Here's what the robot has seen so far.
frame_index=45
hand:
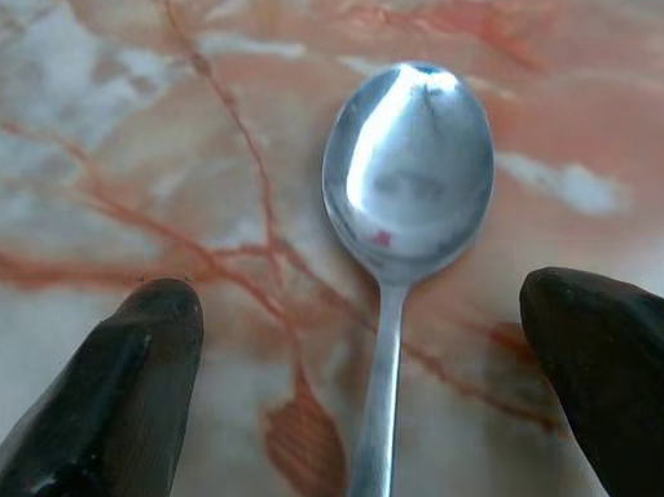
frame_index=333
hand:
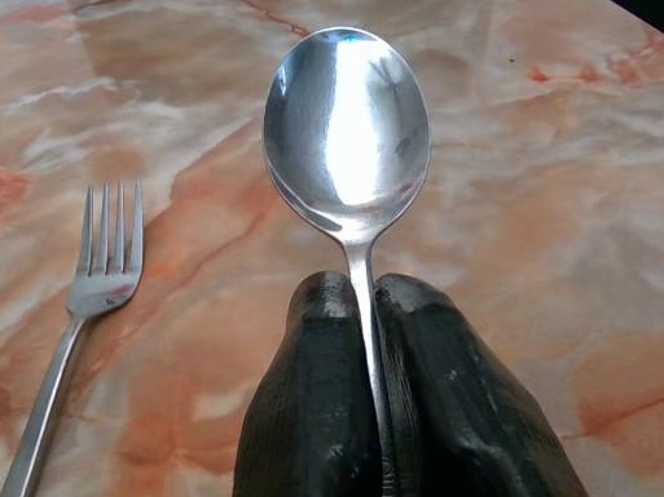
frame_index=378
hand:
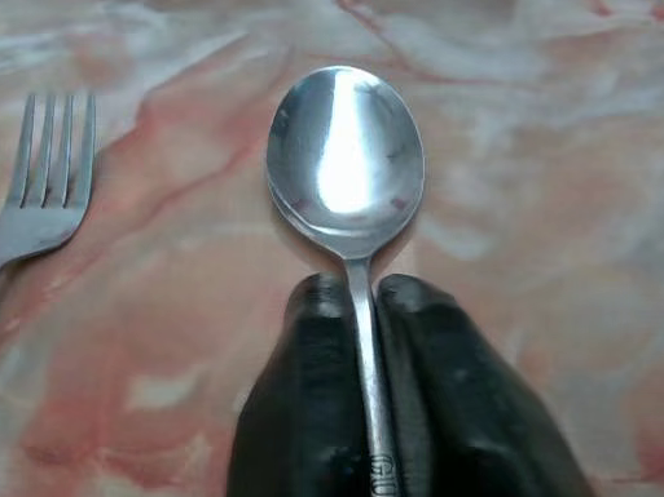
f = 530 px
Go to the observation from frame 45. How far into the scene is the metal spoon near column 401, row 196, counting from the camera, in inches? Approximately 4.7 inches
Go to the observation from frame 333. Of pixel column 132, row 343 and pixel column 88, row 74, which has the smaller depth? Pixel column 132, row 343
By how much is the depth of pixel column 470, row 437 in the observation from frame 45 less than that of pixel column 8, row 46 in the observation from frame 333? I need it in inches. 10.2 inches
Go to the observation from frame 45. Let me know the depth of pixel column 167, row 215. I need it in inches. Approximately 4.8 inches
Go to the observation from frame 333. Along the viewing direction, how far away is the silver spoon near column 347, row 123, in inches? Approximately 5.0 inches
